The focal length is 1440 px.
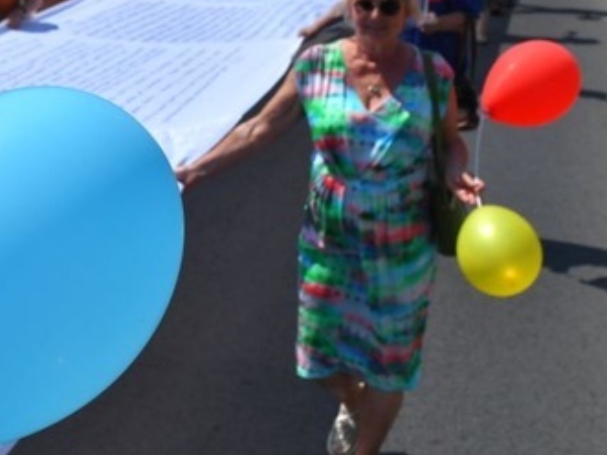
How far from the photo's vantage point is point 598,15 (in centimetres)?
1628

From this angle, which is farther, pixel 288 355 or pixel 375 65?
pixel 288 355

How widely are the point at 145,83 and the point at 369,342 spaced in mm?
2965

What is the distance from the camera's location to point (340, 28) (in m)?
4.65

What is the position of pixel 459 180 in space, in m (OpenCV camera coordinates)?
(0.47, -0.14, 4.46)

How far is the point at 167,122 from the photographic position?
260 inches

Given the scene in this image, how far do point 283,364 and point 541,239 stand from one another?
2.27 metres

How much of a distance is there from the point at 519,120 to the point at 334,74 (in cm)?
115

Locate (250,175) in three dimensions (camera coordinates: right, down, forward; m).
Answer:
(-0.33, -0.32, 8.94)

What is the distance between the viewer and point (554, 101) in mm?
5271

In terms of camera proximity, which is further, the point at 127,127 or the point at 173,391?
the point at 173,391

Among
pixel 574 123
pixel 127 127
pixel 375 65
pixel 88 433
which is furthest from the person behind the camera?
pixel 574 123

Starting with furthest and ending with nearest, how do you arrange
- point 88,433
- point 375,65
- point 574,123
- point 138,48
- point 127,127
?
point 574,123 > point 138,48 > point 88,433 > point 375,65 > point 127,127

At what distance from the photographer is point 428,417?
546 centimetres

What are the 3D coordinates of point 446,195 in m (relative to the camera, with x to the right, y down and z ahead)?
(0.43, -0.10, 4.48)

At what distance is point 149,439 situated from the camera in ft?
17.1

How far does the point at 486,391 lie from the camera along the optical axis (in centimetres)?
570

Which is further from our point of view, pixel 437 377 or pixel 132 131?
pixel 437 377

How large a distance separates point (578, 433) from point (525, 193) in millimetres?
3435

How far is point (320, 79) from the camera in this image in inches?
174

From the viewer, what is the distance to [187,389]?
565cm

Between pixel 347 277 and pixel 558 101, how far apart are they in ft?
4.09

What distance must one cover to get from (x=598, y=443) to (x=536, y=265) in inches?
49.8
